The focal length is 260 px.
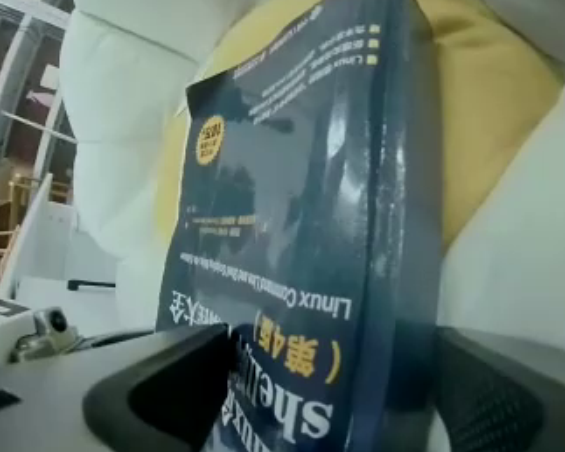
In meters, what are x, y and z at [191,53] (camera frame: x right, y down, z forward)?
(-0.129, -0.226, 0.311)

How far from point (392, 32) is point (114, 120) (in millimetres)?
374

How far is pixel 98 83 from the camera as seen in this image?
0.31m

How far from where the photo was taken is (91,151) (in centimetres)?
34.2

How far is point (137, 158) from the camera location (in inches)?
13.09

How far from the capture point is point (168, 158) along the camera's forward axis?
296 mm

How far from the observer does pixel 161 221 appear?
29.2 cm

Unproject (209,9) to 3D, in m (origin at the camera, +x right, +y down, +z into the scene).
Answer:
(-0.097, -0.252, 0.258)

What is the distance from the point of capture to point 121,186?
0.34 m

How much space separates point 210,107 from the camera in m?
0.14

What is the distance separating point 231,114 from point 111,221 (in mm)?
314

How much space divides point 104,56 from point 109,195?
7.69 inches

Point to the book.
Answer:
(326, 286)

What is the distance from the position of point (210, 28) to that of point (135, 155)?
0.19m

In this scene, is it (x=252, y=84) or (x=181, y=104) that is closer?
(x=252, y=84)

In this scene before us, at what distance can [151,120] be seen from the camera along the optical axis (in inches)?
12.72
